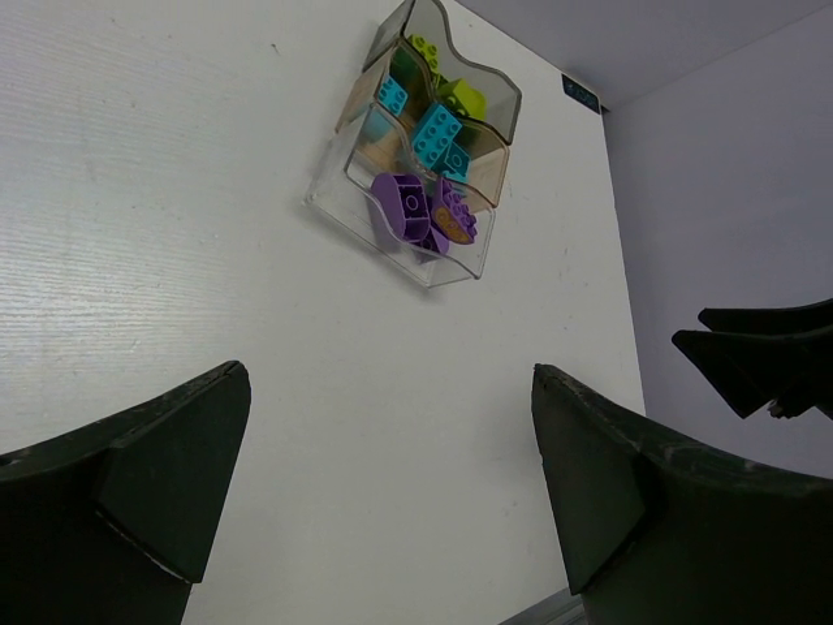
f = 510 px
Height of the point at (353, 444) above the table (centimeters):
0
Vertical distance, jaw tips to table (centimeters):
24
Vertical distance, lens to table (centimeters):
36
